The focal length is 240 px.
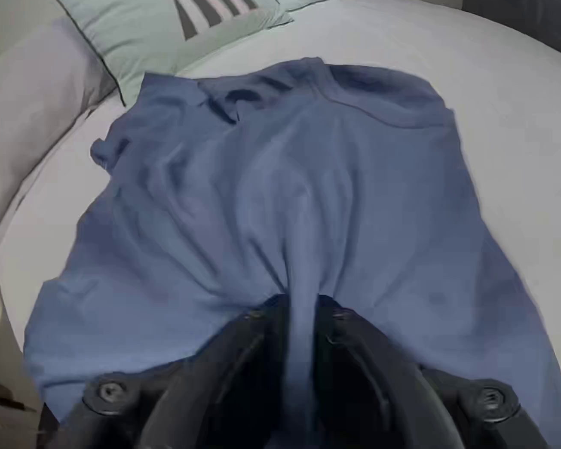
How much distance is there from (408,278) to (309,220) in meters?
0.062

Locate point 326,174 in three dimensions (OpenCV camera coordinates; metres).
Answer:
(0.028, -0.031, 0.149)

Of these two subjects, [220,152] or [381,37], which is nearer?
[220,152]

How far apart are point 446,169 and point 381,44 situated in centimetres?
29.4

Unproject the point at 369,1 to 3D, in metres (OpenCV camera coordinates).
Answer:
(0.283, -0.745, 0.548)

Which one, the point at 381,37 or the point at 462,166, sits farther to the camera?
the point at 381,37

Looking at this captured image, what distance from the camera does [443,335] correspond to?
95 millimetres

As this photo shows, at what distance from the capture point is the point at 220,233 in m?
0.139

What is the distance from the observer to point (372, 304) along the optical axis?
0.111 m

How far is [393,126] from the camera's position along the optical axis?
0.169 meters

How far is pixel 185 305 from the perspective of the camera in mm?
121

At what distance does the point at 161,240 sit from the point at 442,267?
0.164 metres

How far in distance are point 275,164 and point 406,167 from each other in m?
0.088

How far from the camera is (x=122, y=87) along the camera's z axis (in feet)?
0.882

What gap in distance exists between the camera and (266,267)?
127mm

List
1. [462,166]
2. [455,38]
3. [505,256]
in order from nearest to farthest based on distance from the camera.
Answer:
[505,256]
[462,166]
[455,38]

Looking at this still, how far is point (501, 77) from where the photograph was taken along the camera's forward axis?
218 mm

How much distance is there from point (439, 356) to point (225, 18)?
49.2cm

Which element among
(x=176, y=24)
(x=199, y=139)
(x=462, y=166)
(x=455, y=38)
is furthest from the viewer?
(x=455, y=38)

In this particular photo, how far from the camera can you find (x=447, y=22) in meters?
0.387

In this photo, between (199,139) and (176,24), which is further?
(176,24)

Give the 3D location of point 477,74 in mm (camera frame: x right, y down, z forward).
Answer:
(278, -208, 223)

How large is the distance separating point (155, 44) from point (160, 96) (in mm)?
130
